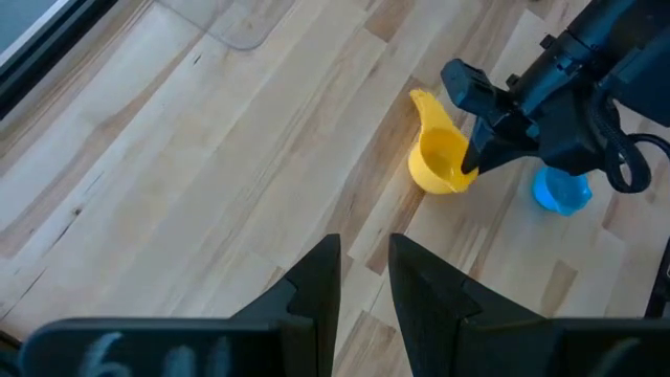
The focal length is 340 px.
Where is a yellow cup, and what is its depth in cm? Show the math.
Pixel: (438, 151)
Edges: (443, 108), (443, 193)
Size in pixels = 193 - 108 = 85 px
Physical size ~ 9.6 cm
Depth = focal length * physical size / size in pixels = 340 * 9.6 / 85 = 38.4 cm
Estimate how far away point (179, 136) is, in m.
0.358
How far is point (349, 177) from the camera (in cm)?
38.2
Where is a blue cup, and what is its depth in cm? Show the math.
Pixel: (561, 192)
Edges: (532, 185), (590, 199)
Size in pixels = sqrt((590 - 532)**2 + (199 - 185)**2) = 60 px
Physical size ~ 6.7 cm
Depth = focal length * physical size / size in pixels = 340 * 6.7 / 60 = 38.0 cm
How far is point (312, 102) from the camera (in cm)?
39.1
